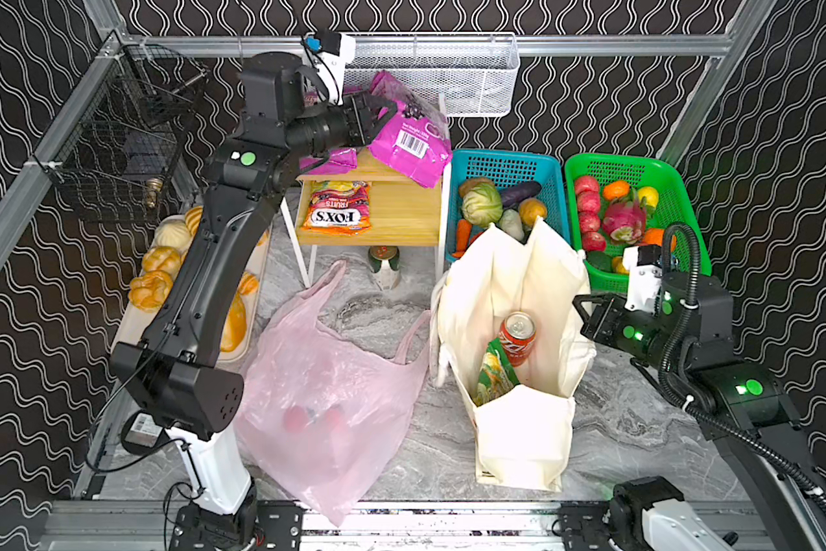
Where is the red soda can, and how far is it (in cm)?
(518, 329), 86.2 cm
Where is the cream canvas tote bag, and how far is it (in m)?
(522, 437), 0.665 m
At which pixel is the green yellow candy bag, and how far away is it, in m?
(497, 376), 0.823 m
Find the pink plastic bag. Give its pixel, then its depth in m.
(330, 409), 0.882 m
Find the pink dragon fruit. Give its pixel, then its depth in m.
(622, 219), 1.056 m
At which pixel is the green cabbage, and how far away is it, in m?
(482, 205), 1.069 m
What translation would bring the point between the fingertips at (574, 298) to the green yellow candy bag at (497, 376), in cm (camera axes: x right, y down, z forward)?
-9.5, 14.3, 9.4
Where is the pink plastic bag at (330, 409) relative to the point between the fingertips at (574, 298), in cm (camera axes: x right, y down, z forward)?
-38.6, 22.1, 15.3
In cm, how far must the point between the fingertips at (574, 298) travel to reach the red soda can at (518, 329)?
15.8
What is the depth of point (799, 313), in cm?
79.1
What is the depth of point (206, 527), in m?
0.698
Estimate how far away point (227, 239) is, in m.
0.489
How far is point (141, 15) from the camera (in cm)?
92.2
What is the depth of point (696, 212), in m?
1.068
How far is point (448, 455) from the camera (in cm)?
83.8
